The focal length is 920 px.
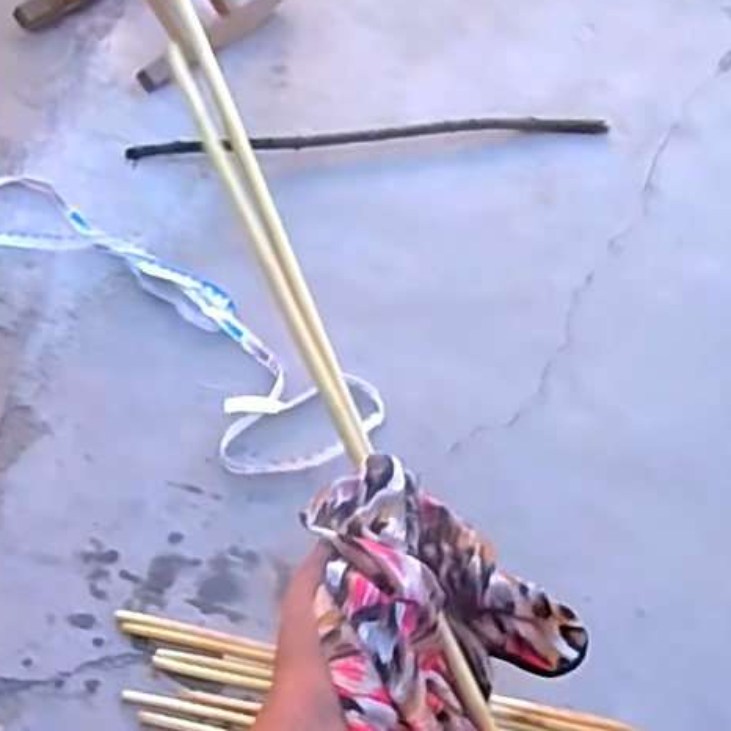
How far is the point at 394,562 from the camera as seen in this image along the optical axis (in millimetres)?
336

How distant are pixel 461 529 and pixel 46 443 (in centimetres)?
65.0

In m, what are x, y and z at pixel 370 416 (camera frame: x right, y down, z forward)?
(0.005, 0.056, 0.971)

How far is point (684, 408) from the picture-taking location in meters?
1.029

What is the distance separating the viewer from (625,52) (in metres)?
1.430

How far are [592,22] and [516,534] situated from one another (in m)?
0.896

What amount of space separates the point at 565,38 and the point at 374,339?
654 mm

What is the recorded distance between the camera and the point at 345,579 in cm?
33.6

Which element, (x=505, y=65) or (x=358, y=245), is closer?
(x=358, y=245)

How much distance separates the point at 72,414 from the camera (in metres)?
0.946

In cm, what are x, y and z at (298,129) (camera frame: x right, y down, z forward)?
(-8.9, -30.3, 123.1)

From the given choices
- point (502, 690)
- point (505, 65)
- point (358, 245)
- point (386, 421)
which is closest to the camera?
point (502, 690)

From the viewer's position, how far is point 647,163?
1.273 metres

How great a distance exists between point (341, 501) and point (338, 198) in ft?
2.780

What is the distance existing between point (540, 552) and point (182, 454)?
1.211 feet

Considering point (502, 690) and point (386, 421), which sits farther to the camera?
point (386, 421)

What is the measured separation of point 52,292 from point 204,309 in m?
0.185

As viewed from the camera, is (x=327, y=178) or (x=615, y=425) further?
(x=327, y=178)

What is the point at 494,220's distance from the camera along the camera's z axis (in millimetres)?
1176

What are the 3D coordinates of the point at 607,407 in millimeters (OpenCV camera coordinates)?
(261, 48, 1019)

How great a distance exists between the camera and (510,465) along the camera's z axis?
957 mm

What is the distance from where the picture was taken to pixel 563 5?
1.492m

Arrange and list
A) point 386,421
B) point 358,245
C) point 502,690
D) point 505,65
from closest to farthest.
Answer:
point 502,690 → point 386,421 → point 358,245 → point 505,65
